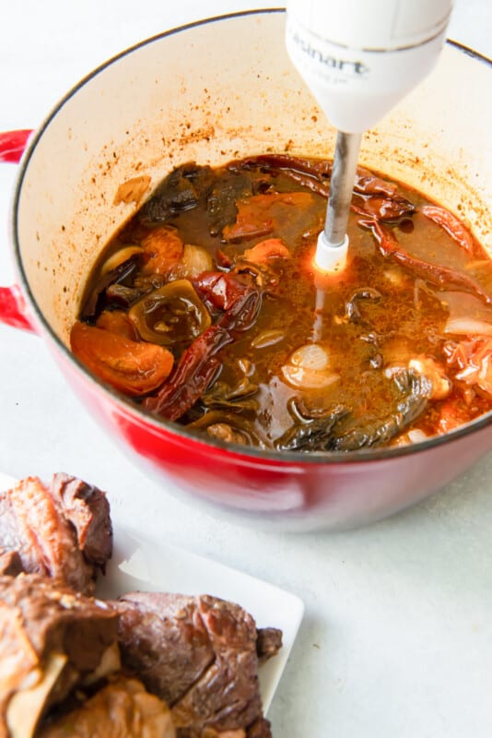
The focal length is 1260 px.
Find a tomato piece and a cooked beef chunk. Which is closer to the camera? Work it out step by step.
Tomato piece: at (121, 359), depth ≈ 70.5 cm
Cooked beef chunk: at (164, 642), depth ≈ 59.0 cm
Depths: 59.0 < 70.5
Answer: cooked beef chunk
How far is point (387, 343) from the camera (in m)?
0.730
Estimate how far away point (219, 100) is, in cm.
85.3
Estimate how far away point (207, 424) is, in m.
0.689
